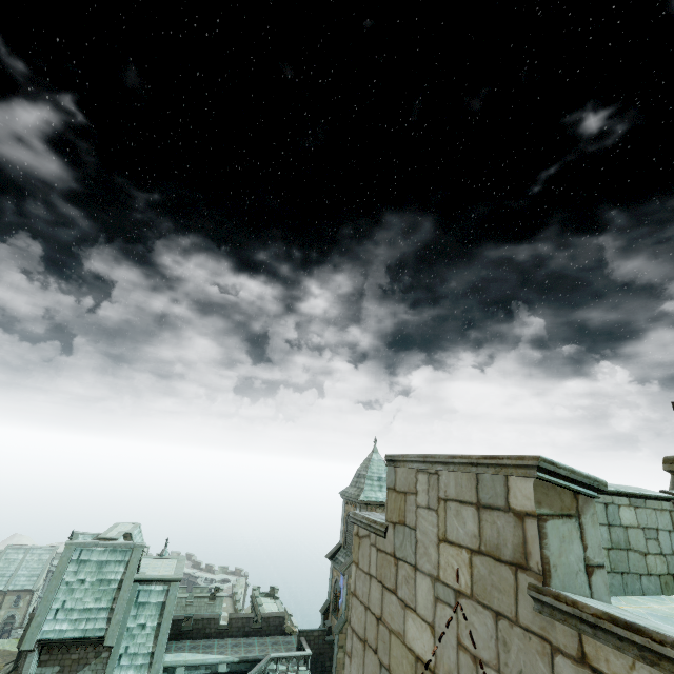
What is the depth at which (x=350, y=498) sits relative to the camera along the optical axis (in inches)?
1421

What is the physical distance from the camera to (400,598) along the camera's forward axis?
3656 millimetres

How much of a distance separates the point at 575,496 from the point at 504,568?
0.77 m

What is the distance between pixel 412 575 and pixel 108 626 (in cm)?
3228

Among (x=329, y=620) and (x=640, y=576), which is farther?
(x=329, y=620)

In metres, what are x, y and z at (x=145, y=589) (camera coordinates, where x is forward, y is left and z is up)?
(27.17, 15.41, -20.34)

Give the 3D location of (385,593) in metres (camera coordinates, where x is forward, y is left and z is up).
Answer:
(3.95, -0.57, -3.00)

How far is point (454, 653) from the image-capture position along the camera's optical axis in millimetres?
2840

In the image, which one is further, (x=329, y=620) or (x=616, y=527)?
(x=329, y=620)

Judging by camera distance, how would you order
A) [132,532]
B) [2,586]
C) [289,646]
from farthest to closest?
[2,586] > [132,532] > [289,646]

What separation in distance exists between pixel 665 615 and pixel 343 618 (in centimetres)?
3389

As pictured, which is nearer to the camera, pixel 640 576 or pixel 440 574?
pixel 440 574

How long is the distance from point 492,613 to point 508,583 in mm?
297

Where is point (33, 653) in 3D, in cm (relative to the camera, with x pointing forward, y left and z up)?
(2239, 2019, -2103)

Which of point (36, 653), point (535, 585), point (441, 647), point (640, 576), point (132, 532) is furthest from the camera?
point (132, 532)

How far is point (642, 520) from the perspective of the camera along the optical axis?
6293 mm

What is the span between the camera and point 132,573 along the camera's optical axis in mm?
26406

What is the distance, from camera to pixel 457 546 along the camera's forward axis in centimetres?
306

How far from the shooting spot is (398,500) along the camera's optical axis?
13.5 feet

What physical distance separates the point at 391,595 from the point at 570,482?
2524 millimetres

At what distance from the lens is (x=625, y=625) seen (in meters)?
1.80

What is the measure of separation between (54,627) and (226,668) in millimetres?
13725

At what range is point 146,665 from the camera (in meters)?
24.5
